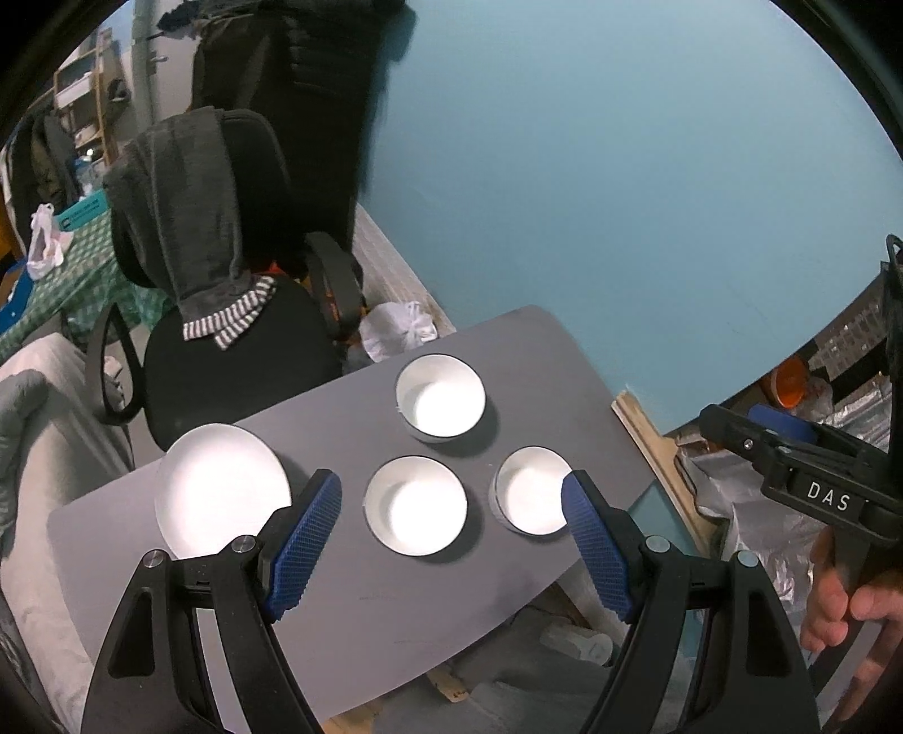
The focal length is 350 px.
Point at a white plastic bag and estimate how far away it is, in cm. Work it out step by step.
Position in the image: (398, 331)
Opposite edges: (361, 340), (429, 314)
Size in pixels = sqrt((429 - 361)^2 + (340 - 314)^2) = 73 px
Real size: about 19.6 cm
Distance from the camera = focal length * real size / size in pixels = 350 * 19.6 / 73 = 94.0 cm
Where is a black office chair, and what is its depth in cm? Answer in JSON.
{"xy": [226, 362], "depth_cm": 62.6}
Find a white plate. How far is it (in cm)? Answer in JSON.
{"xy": [223, 486], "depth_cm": 32.9}
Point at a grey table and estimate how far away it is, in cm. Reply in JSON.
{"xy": [395, 610], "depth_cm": 32.7}
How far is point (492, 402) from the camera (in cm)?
48.8
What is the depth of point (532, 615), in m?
0.942
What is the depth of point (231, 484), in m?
0.334
